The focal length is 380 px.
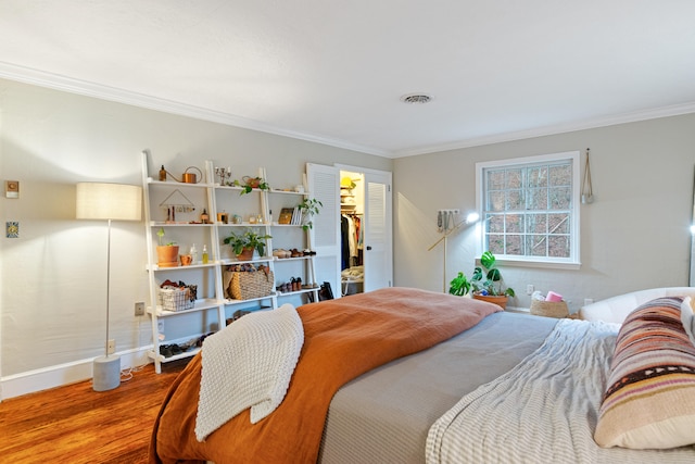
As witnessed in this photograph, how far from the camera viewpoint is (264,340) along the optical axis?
1.65m

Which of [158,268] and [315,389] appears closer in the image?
[315,389]

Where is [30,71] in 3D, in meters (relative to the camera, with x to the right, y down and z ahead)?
(-2.31, -1.18, 2.77)

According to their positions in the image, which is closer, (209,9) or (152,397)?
(209,9)

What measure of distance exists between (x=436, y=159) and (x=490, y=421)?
4.66 metres

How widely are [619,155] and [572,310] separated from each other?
5.72 feet

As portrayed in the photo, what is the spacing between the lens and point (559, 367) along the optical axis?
5.17 feet

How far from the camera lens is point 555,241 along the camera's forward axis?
451cm

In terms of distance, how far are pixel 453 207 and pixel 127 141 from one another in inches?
154

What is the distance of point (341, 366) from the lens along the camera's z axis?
1.49 m

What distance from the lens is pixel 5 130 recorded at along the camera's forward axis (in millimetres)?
2742

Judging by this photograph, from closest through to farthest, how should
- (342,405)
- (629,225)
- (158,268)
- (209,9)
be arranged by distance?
(342,405), (209,9), (158,268), (629,225)

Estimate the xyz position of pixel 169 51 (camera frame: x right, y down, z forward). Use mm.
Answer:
(-1173, -1191, 2504)

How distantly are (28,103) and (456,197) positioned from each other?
4570mm

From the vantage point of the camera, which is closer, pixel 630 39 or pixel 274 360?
pixel 274 360

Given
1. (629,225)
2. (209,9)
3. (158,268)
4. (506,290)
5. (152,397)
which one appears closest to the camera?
(209,9)

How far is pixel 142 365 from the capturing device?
3.37 metres

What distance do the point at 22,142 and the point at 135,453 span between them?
2368 millimetres

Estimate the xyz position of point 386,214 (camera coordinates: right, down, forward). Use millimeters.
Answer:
(592, -267, 5824)

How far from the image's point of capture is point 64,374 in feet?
9.76

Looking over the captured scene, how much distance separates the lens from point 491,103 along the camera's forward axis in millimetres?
3539

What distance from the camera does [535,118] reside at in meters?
4.05

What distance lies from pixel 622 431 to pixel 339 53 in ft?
7.99
